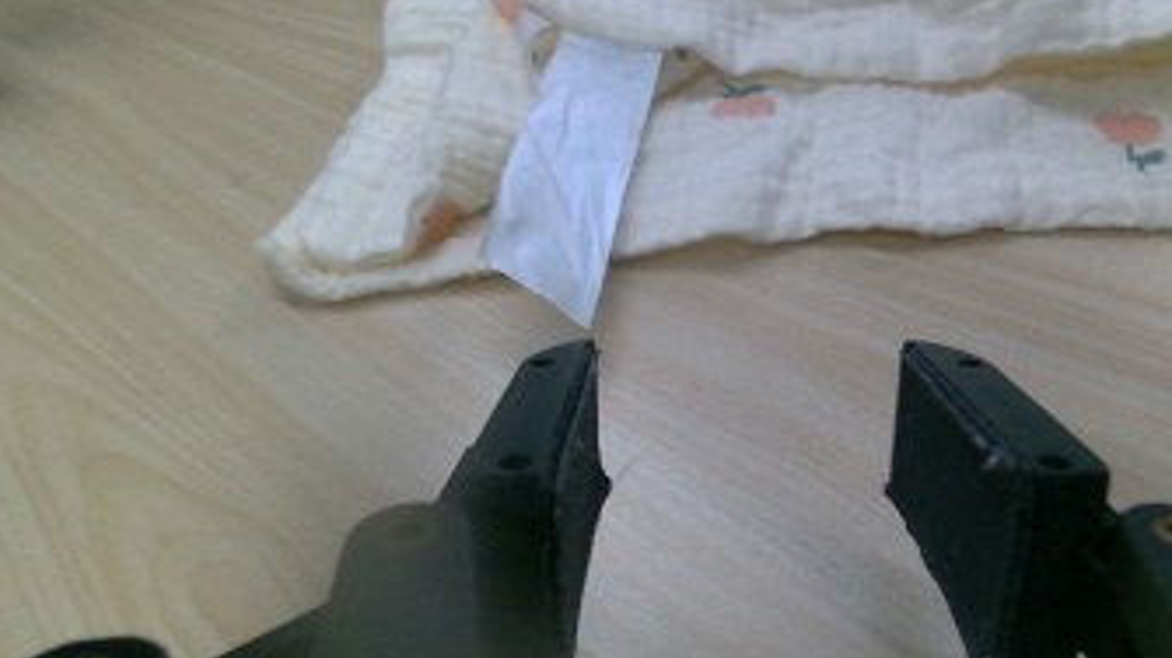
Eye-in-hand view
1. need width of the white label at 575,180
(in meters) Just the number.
0.028
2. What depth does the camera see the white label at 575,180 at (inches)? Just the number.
7.2
